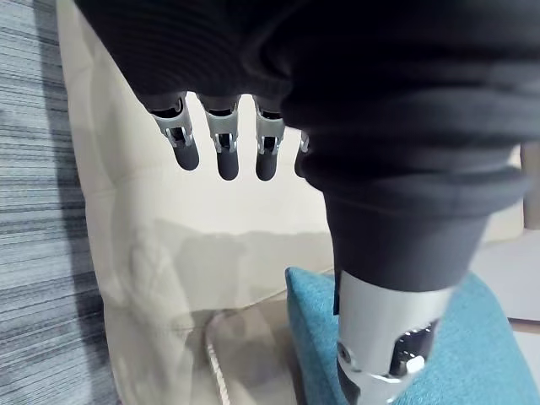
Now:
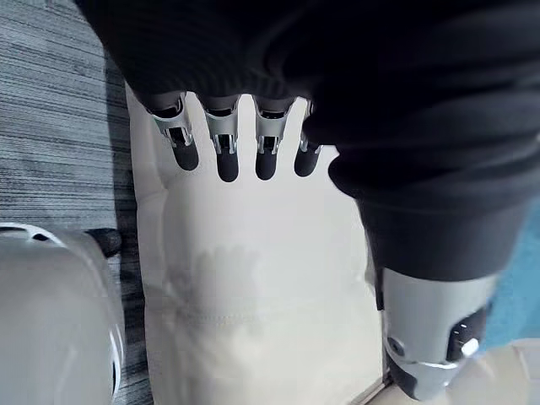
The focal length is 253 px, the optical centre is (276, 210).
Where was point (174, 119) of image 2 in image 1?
on the gripper
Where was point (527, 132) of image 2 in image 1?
on the gripper
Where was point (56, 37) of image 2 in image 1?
out of view
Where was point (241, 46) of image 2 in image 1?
on the gripper
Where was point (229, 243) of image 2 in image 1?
hidden
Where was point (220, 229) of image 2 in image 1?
hidden
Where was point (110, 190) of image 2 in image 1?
[37, 83]
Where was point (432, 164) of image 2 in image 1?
on the gripper
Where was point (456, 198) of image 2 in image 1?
on the gripper
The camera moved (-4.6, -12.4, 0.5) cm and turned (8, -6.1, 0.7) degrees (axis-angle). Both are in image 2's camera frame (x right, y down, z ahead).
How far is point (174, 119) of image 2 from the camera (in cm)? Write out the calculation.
Same point in image 1: it moves with the camera, so can't triangulate
Depth ≈ 12.2 cm
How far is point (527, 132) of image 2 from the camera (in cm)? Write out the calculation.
Same point in image 1: it moves with the camera, so can't triangulate
Depth ≈ 5.1 cm
